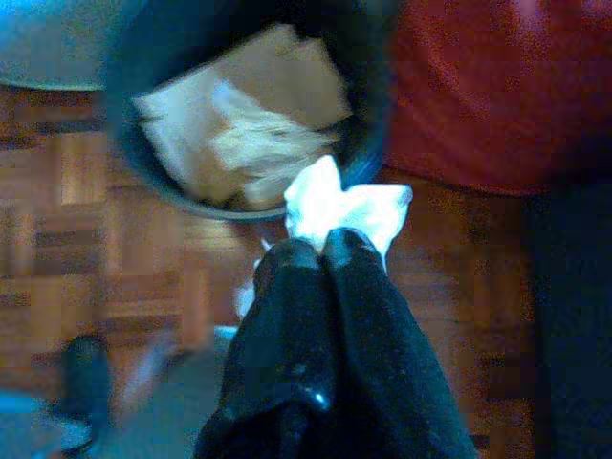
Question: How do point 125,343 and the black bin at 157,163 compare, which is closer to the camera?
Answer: black bin at 157,163

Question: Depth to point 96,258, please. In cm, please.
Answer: 64

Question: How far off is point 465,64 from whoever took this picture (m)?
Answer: 0.42

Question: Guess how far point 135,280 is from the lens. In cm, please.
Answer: 64

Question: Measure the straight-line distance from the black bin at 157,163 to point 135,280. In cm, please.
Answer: 29

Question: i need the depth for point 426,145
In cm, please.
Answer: 58

